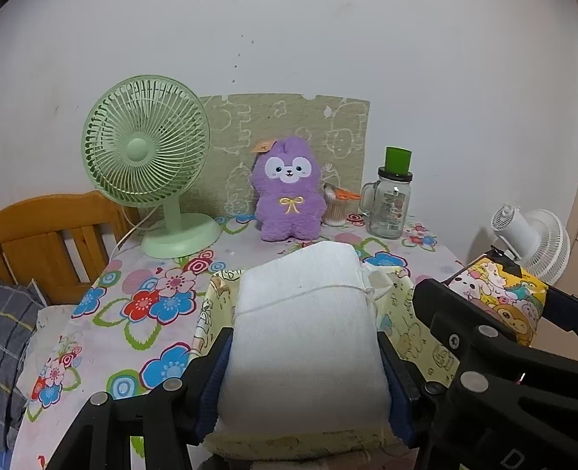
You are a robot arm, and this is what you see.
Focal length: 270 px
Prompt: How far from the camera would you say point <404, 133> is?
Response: roughly 57.6 cm

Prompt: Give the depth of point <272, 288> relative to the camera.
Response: roughly 11.9 cm

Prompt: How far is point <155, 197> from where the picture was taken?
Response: roughly 39.2 cm

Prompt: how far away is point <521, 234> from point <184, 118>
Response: roughly 82.4 cm

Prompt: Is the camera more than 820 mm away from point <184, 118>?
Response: no

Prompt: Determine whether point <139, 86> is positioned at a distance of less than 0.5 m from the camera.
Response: yes

